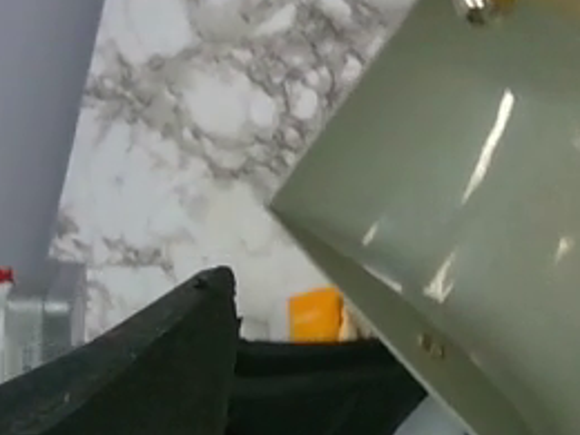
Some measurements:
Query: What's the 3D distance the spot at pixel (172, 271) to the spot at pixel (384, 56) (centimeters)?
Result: Around 31.0 cm.
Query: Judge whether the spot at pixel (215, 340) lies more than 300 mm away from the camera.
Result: No.
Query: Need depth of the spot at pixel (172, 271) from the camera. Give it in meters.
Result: Around 0.681 m.
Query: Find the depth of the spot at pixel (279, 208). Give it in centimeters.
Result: Around 44.6 cm.
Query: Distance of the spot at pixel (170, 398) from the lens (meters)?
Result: Around 0.120 m.
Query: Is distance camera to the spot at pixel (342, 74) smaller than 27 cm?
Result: No.
